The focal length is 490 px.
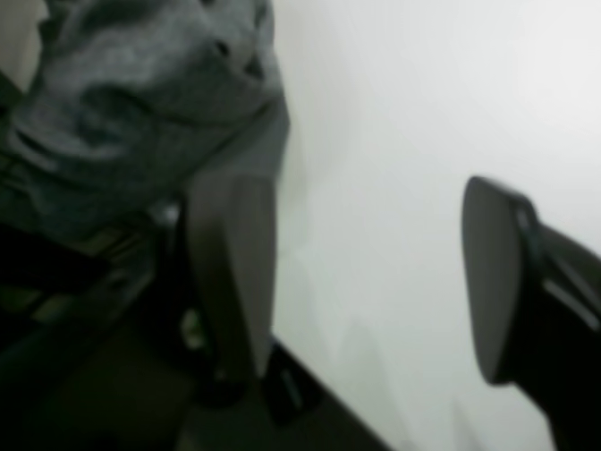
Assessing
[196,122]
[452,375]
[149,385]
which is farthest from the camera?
[196,122]

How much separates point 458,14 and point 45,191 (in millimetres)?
213

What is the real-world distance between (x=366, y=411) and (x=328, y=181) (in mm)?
107

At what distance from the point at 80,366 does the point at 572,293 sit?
0.07 metres

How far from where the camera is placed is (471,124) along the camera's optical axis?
0.673 ft

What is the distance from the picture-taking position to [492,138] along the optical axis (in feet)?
0.65

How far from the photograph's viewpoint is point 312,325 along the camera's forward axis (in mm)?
211

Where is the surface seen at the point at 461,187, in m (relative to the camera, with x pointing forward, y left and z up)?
(0.197, -0.066, 0.016)

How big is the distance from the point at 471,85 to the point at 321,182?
3.22 inches

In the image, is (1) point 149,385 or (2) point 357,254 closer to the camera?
(1) point 149,385

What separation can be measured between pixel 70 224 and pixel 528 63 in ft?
0.75

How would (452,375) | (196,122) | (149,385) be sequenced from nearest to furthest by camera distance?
(149,385)
(452,375)
(196,122)

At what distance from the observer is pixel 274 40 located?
29.9 cm

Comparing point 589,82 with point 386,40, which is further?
point 386,40

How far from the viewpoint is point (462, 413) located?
0.16 m

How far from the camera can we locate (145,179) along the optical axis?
24.5 centimetres

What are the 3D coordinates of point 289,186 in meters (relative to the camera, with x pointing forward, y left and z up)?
(0.249, 0.005, 0.019)

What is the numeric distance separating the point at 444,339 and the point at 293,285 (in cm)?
7.6

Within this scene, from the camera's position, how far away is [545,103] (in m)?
0.19

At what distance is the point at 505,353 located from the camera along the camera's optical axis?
84mm

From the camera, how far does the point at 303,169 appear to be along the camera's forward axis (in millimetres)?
248

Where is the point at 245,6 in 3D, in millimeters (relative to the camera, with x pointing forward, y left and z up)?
(275, 28, 117)
